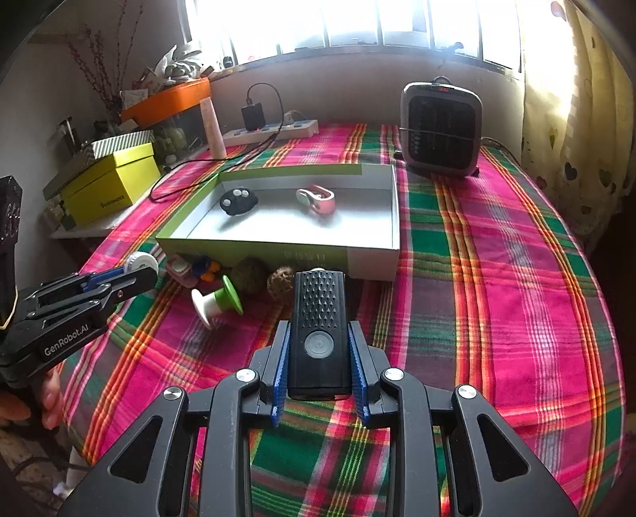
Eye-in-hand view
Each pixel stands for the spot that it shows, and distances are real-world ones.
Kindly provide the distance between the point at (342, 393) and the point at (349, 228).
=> 17.5 cm
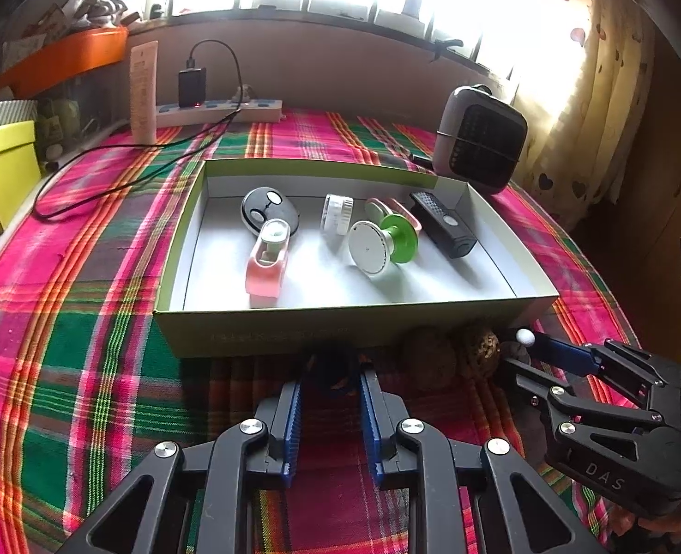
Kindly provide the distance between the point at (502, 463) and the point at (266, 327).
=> 9.6 cm
